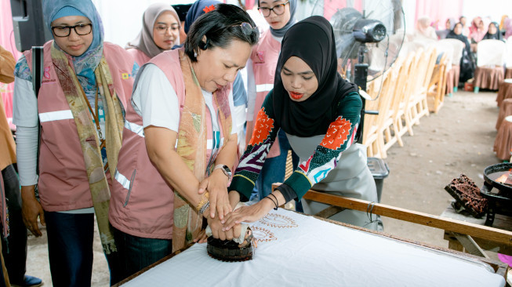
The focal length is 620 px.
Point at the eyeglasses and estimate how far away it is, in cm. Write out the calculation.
Pixel: (68, 30)
Edge pixels: (52, 31), (92, 28)
Size in the image = sqrt((92 - 52)^2 + (31 - 28)^2) = 40 px
Physical size: about 13.3 cm
Distance from the camera = focal length * physical size / size in the image = 620 * 13.3 / 40 = 206.2 cm
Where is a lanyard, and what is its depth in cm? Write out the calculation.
Pixel: (96, 116)
Edge pixels: (82, 89), (103, 147)
Size in the image = sqrt((103 - 82)^2 + (147 - 89)^2) = 62 px
Physical size: about 21.8 cm
Distance from the camera = focal length * physical size / size in the image = 620 * 21.8 / 62 = 218.0 cm
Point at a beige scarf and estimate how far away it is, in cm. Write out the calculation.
Pixel: (91, 134)
Edge pixels: (53, 45), (114, 250)
Size in the image = sqrt((114 - 53)^2 + (250 - 45)^2) = 214 px
Physical size: about 73.7 cm
Distance from the camera = focal length * physical size / size in the image = 620 * 73.7 / 214 = 213.5 cm
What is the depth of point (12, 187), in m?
2.487
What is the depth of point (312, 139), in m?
2.258
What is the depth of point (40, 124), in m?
2.085
